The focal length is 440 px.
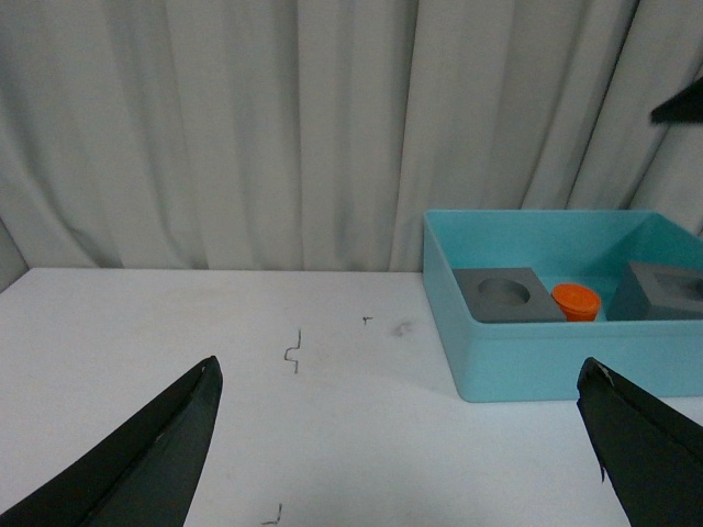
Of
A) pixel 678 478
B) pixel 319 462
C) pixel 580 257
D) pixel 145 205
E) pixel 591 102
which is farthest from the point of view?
pixel 580 257

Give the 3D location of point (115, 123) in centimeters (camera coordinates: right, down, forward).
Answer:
(-26.2, -16.3, 48.4)

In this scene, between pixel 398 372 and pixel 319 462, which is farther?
pixel 398 372

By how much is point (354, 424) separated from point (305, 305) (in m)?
0.188

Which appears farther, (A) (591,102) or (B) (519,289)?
(A) (591,102)

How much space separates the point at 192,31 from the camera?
1.416ft

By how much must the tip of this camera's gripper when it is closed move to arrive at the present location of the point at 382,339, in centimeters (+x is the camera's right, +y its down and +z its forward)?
(2.7, 5.8, 39.5)

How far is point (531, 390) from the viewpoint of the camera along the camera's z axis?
16.05 inches

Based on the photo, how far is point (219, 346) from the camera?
19.06 inches

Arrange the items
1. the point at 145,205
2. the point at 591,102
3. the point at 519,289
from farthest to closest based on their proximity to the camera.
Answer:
1. the point at 145,205
2. the point at 591,102
3. the point at 519,289

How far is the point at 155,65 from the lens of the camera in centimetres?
46.5

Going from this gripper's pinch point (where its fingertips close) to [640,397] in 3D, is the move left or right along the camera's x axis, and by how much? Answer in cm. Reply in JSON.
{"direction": "right", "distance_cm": 4.7}

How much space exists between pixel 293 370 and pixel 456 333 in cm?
16.9

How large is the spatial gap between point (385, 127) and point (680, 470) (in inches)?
18.18

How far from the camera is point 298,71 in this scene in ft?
1.537

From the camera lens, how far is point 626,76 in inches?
18.41

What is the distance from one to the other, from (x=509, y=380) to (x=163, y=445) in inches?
14.74

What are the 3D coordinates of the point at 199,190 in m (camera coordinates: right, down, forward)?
(-0.185, -0.097, 0.534)

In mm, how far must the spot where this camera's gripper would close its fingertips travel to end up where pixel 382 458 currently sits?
299

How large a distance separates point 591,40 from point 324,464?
1.594 feet

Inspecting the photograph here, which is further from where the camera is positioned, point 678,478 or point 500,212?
point 500,212

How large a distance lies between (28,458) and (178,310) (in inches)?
8.40

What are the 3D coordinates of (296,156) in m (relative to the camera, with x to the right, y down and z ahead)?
(-0.066, -0.135, 0.519)

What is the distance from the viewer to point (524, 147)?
520 mm

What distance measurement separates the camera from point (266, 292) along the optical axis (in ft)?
1.876

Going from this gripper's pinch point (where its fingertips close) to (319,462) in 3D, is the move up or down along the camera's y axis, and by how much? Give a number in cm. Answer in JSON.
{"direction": "down", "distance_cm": 13.9}

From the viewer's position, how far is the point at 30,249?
1.959ft
